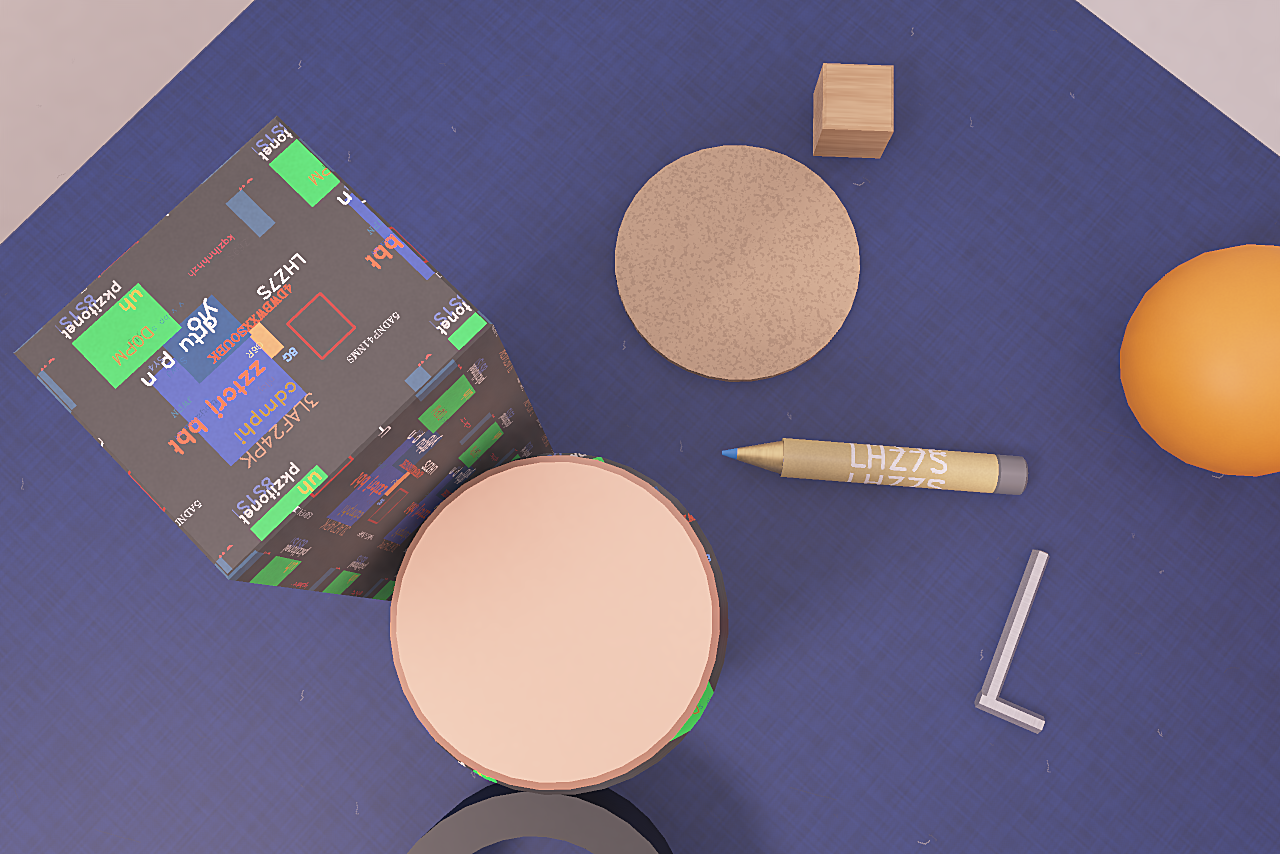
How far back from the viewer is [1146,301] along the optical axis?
0.392 meters

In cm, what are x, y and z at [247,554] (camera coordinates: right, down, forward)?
(-7.6, 2.5, 21.8)

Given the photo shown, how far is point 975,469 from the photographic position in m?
0.407

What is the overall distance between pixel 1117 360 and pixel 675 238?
175 mm

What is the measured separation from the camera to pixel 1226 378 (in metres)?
0.360

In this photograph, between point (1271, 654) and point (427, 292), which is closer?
point (427, 292)

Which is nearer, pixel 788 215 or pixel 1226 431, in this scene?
pixel 1226 431

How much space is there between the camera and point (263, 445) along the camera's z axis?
22.2 centimetres

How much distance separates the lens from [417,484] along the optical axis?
27.6 cm

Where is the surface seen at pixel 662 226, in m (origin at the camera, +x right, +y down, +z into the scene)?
(0.009, -0.078, 0.435)

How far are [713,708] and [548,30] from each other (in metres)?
0.274

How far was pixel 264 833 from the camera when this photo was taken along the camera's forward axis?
39.8 cm

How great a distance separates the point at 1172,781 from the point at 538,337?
28.1 cm

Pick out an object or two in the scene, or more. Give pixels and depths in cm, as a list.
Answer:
- hex key (1008, 649): 40.4 cm
- box (287, 375): 22.4 cm

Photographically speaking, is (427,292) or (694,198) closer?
(427,292)

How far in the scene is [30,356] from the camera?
0.739 feet

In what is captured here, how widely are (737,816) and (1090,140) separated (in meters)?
0.294

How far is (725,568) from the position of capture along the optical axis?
41.5 cm
